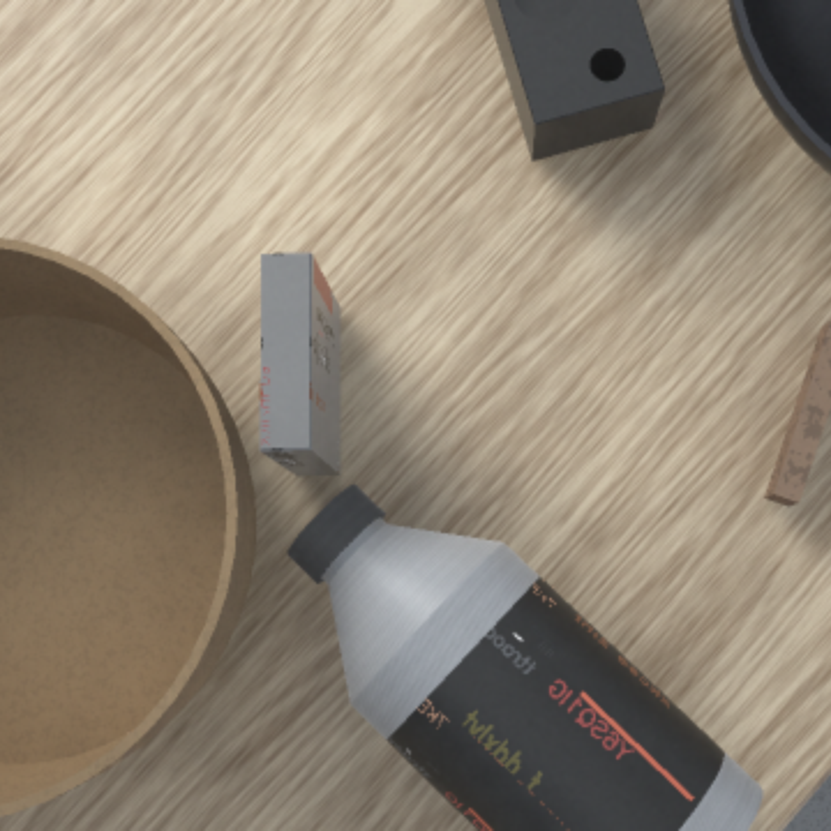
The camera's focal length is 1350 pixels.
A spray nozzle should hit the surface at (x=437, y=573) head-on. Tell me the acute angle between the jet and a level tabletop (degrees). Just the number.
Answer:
47
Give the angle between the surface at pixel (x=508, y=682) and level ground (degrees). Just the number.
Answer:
9
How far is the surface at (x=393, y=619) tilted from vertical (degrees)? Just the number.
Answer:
54
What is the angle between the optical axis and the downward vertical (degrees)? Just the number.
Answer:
9
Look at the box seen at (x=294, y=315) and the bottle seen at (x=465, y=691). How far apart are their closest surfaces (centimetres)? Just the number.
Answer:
1.0
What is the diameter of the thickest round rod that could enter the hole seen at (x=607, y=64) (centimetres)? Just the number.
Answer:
1.1
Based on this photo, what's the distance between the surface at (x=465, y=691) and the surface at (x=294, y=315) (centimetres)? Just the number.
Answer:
11.7
